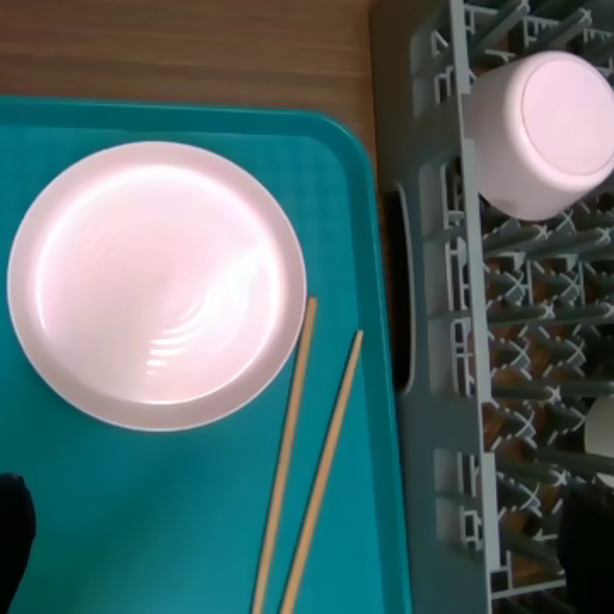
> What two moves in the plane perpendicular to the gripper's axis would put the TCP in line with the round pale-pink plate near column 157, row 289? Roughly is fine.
Left: 9 cm / down: 8 cm
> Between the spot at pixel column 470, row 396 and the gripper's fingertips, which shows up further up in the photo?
The spot at pixel column 470, row 396
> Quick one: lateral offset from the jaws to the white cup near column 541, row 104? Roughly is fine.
Right: 16 cm
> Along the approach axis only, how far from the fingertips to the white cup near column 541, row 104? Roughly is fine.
Roughly 31 cm
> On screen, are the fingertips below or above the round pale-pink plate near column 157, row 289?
Below
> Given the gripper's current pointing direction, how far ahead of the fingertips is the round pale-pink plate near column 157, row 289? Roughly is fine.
Roughly 27 cm
